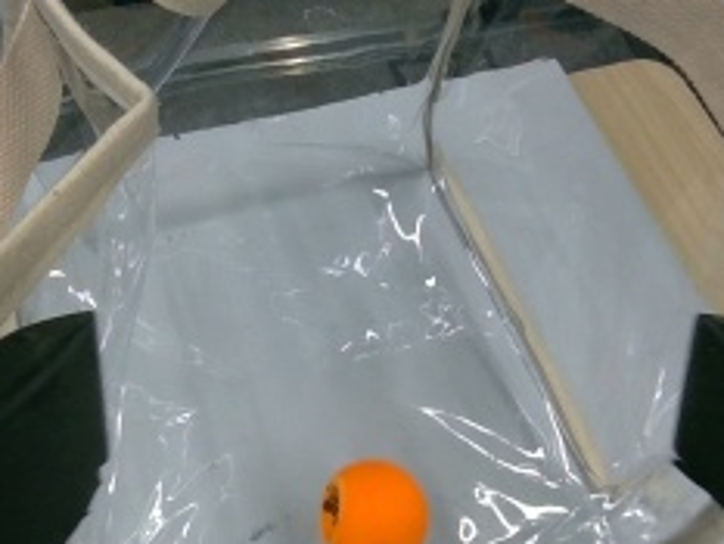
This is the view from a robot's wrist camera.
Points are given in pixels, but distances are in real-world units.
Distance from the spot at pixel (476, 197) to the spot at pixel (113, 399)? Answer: The distance of the spot at pixel (113, 399) from the spot at pixel (476, 197) is about 21.9 centimeters.
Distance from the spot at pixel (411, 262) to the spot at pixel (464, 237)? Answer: The distance of the spot at pixel (464, 237) from the spot at pixel (411, 262) is about 3.4 centimeters.
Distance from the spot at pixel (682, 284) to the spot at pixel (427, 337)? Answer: The distance of the spot at pixel (427, 337) from the spot at pixel (682, 284) is about 14.7 centimeters.
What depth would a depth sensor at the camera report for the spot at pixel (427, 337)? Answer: The range from the camera to the spot at pixel (427, 337) is 34.0 centimeters.
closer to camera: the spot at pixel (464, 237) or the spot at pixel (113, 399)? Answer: Of the spot at pixel (464, 237) and the spot at pixel (113, 399), the shallower in depth is the spot at pixel (113, 399).
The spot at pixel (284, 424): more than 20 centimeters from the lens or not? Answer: yes
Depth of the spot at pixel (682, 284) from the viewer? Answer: The estimated depth of the spot at pixel (682, 284) from the camera is 37.3 centimeters.
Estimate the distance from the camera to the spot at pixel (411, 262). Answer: In camera coordinates, the spot at pixel (411, 262) has a depth of 36.0 centimeters.
